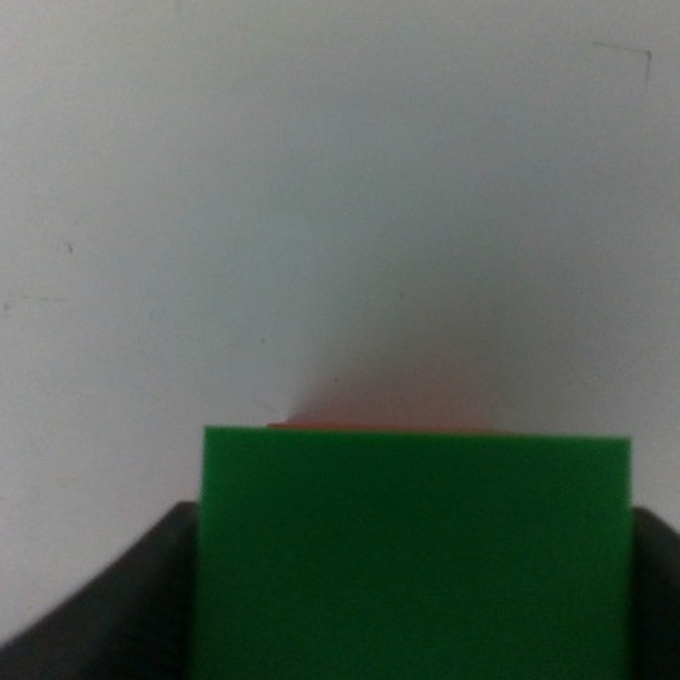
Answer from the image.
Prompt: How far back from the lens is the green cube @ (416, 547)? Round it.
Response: 10 centimeters or so.

